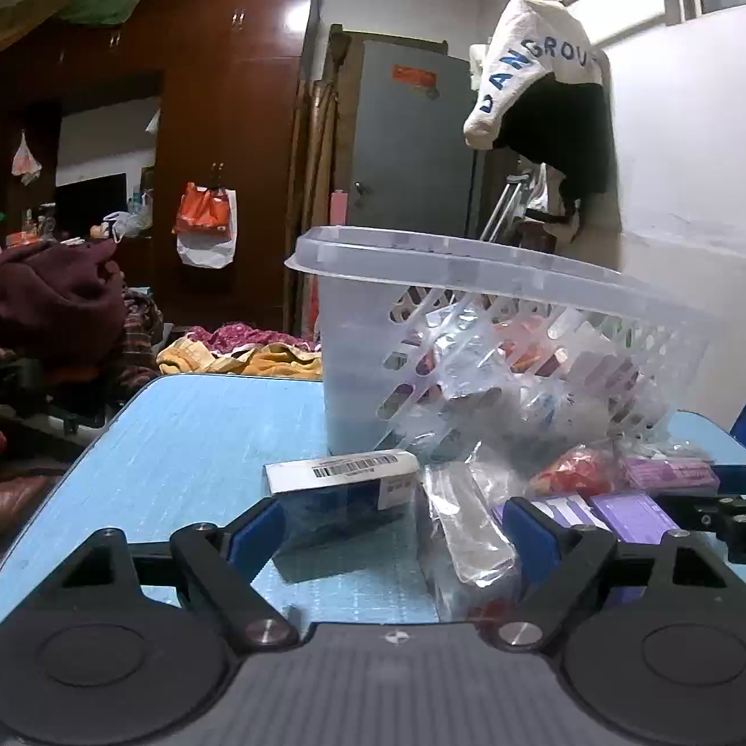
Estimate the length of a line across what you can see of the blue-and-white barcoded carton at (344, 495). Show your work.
Real span: about 3.8 cm
Opposite edges: (339, 456), (350, 535)
Span in the image = sqrt((350 - 339)^2 + (535 - 456)^2) = 80 px
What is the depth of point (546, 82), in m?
0.93
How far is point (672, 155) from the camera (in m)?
0.78
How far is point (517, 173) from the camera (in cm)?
174.9
